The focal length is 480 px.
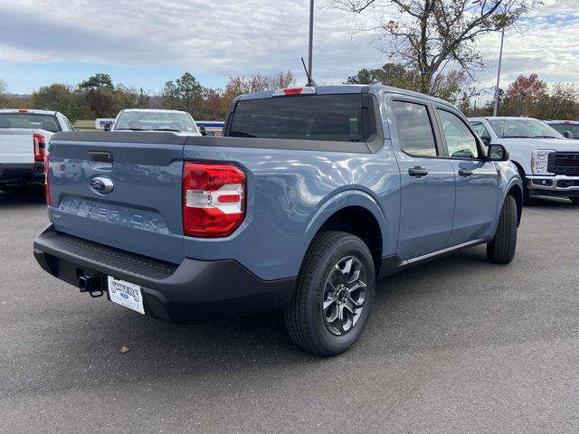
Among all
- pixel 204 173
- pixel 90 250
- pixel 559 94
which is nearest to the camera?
pixel 204 173

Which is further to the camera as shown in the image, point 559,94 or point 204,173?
point 559,94

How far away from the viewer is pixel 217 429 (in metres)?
2.41

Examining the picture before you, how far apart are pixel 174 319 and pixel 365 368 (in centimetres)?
129

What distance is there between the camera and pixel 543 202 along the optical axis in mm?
11664

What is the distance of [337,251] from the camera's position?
303 cm

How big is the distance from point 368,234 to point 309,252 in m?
0.73

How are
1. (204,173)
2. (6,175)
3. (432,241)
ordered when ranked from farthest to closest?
(6,175) > (432,241) > (204,173)

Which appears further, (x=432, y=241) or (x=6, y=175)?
(x=6, y=175)

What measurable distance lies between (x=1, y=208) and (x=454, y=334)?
28.3 ft

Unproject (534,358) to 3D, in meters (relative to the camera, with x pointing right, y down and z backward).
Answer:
(1.64, 0.95, -3.20)

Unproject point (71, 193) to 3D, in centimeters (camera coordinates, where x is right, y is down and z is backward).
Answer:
(-147, -16, -321)

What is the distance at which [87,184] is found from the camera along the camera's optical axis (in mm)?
3039

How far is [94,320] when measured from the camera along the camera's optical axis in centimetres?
373

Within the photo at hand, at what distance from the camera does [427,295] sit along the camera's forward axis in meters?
4.50

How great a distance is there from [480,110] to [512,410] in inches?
1875

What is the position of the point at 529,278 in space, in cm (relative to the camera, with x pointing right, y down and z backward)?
(257, 65, -509)

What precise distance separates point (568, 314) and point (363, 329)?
1.94m

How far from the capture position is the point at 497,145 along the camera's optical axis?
15.8ft

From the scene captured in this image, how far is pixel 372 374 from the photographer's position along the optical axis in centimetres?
297

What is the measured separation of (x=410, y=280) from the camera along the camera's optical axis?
4941mm

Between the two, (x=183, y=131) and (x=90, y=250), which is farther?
(x=183, y=131)

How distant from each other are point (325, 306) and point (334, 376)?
0.43 meters
